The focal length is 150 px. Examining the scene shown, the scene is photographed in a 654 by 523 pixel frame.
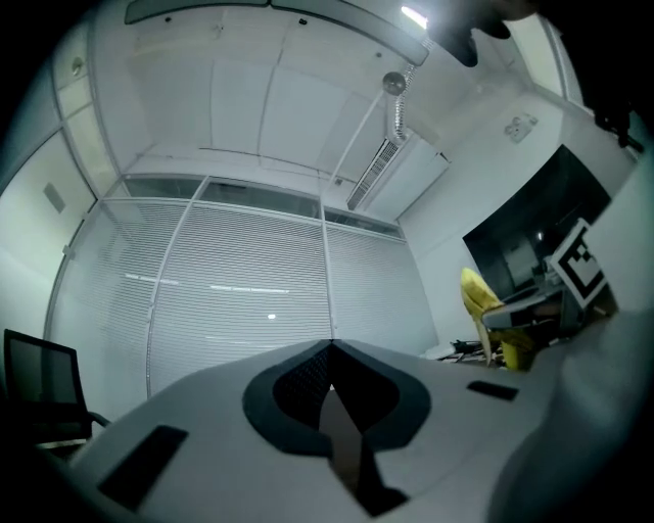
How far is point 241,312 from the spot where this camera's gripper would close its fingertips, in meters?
1.051

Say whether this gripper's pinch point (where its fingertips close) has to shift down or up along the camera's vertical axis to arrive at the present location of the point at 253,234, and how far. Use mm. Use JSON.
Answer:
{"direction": "up", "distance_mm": 289}

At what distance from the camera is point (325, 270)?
1.357m

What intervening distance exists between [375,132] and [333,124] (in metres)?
0.557

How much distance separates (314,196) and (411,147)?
1.197 metres

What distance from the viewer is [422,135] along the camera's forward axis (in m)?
1.521

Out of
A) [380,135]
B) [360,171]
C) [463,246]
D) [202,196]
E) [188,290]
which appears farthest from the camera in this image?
[360,171]

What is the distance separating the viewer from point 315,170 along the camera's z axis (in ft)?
6.729

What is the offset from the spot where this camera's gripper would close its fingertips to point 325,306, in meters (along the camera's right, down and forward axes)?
(-0.039, 0.307, 1.089)

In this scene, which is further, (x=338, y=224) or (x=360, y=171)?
(x=360, y=171)

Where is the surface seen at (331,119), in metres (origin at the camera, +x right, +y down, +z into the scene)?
(0.027, -1.724, 1.463)

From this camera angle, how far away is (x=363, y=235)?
1775 millimetres

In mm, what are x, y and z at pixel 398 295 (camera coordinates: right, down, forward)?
(730, 362, 1543)

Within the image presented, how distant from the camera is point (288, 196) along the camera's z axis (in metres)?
1.673

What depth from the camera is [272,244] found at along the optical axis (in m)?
1.264

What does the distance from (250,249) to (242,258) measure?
104 mm

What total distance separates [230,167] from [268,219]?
92.1 cm

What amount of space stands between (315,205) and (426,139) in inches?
71.18

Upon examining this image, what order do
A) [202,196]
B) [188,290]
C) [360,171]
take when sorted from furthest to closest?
[360,171] → [202,196] → [188,290]

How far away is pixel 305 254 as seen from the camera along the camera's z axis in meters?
1.350

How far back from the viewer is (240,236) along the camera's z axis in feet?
3.856

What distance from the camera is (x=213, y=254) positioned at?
1.009m

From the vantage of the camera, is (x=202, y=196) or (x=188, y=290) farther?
(x=202, y=196)

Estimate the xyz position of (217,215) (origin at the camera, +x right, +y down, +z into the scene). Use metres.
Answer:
(-0.997, -0.417, 1.165)

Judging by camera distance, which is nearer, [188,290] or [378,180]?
[188,290]

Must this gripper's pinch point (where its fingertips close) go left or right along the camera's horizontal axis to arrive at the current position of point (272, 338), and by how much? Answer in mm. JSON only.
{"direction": "left", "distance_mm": 387}

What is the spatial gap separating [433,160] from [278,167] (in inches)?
73.27
